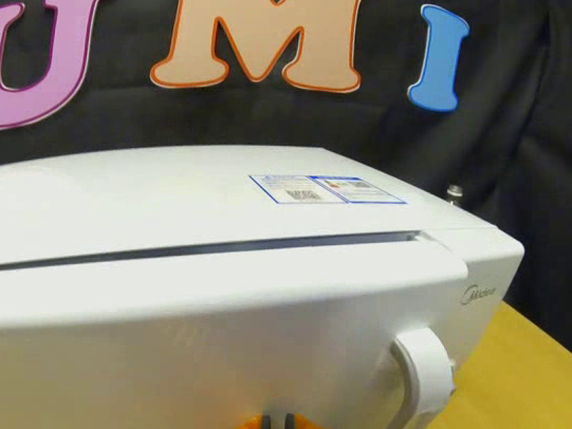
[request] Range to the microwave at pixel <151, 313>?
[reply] Close to 0.087 m.
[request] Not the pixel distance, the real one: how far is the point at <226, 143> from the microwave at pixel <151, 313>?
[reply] approx 0.476 m
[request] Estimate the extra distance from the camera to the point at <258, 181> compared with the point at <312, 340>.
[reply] The point at <258, 181> sits 0.090 m further back.
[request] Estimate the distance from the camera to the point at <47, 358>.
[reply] About 0.078 m from the camera.
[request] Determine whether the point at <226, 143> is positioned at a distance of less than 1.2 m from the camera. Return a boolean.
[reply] true
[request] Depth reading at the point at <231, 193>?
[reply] The point at <231, 193> sits about 0.173 m away.
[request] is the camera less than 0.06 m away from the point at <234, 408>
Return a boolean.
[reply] false
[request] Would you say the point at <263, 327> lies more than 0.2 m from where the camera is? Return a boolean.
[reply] false
